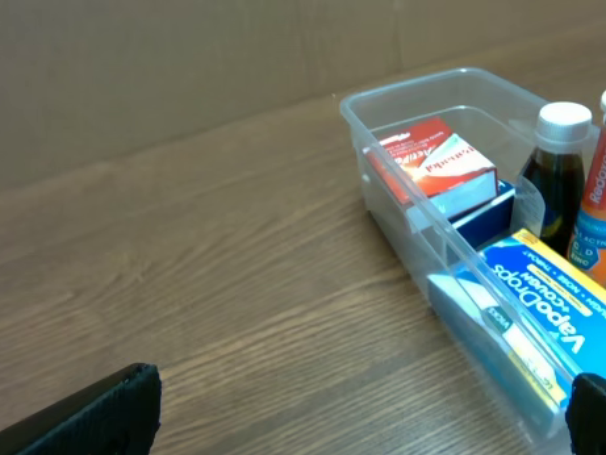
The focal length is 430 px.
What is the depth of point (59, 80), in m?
0.483
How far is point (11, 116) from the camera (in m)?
0.481
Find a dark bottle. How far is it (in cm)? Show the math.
Position in the image: (552, 170)
Endpoints: (546, 242), (561, 103)
Apparent size = sqrt((561 - 546)**2 + (242 - 103)**2) = 140 px
Physical size ~ 8.9 cm
Depth = focal length * physical size / apparent size = 430 * 8.9 / 140 = 27.3 cm
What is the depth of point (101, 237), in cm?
41.2
